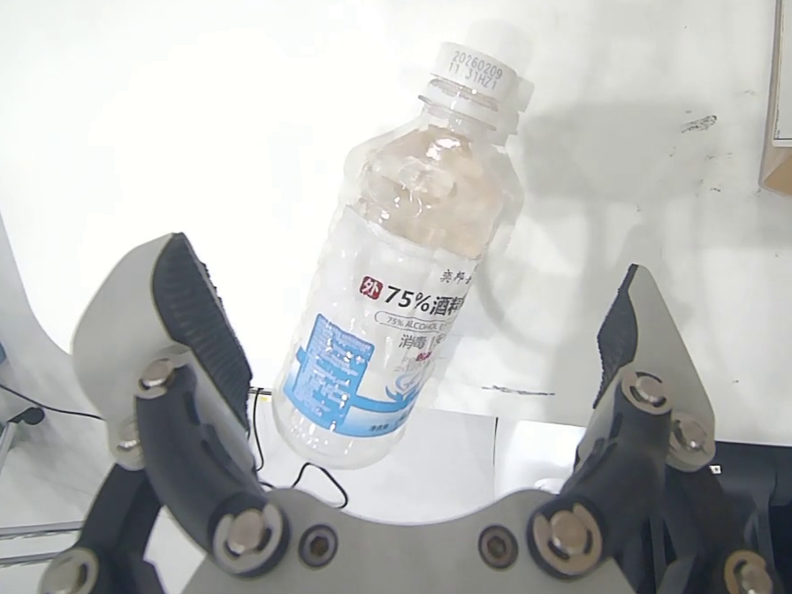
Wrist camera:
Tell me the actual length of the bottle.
169 mm
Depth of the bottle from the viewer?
147 mm
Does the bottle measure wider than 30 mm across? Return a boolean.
True
